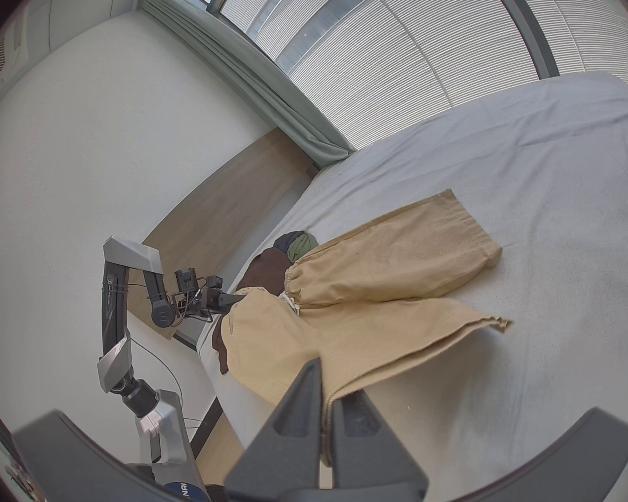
Question: Work out how far the point at [343, 145] is from the camera's viewpoint. In millimeters, please.
Answer: 1245

Question: how far away is the point at [254, 141] from the camera in this shot
In millimeters, please.
Answer: 1233

Question: what is distance between the point at [436, 102] and the point at [343, 145]
In millimeters, please.
Answer: 654

Question: distance camera the point at [211, 221]
In millimeters, please.
Answer: 992

Question: i need the depth for the point at [291, 133]
In millimeters, please.
Answer: 1226

Question: How far is the point at [365, 289] from where the picture was taken? In millimeters, please.
Answer: 305

Question: What's the depth of the point at [156, 195] in this frame? In millimeters, please.
Answer: 855

Question: Can you measure the point at [156, 195] to the point at [254, 141]? In millimeters, please.
Answer: 727

